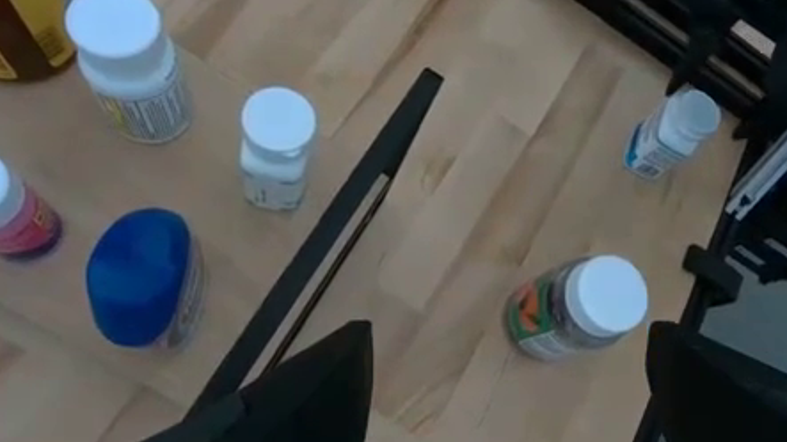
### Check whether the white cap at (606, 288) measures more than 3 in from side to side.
No

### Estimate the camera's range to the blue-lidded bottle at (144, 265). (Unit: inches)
10.5 in

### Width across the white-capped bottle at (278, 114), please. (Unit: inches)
1.5 in

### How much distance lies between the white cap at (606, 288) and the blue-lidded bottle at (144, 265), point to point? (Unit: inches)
10.1 in

